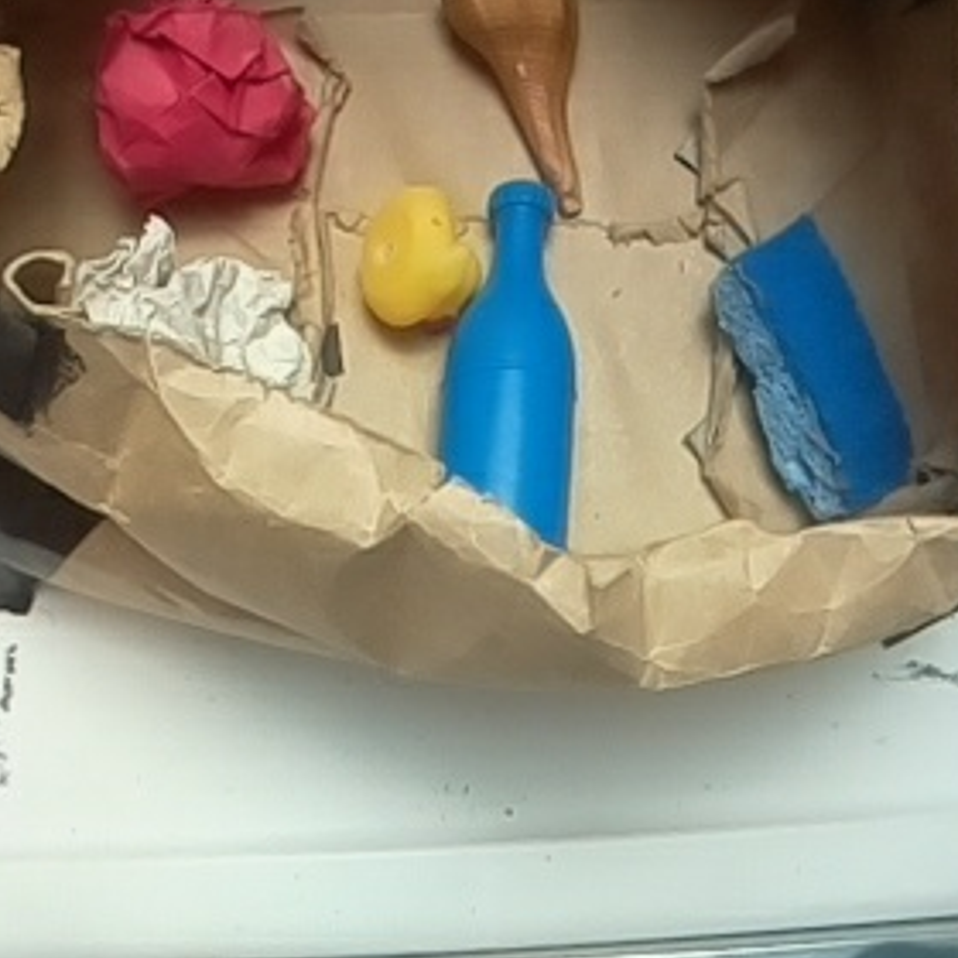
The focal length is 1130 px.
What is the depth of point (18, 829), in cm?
28.8
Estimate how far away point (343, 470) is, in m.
0.185
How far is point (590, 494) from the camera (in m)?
0.296
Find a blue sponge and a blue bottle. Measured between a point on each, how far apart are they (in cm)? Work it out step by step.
Blue sponge: pixel (839, 446), depth ≈ 26.6 cm
Blue bottle: pixel (514, 364), depth ≈ 27.1 cm
Difference across the image ≈ 8.0 cm
Depth difference = 27.1 − 26.6 = 0.5 cm
Straight-line distance = √(difference across the image² + depth difference²) = √(8.0² + 0.5²) = 8.0 cm
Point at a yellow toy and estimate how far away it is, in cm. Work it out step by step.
Position in the image: (415, 275)
Edge pixels: (383, 208), (442, 320)
Size in the image = √((442 − 383)² + (320 − 208)²) = 127 px
Physical size ≈ 3.1 cm
Distance = focal length × physical size / size in the image = 1130 × 3.1 / 127 = 27.6 cm
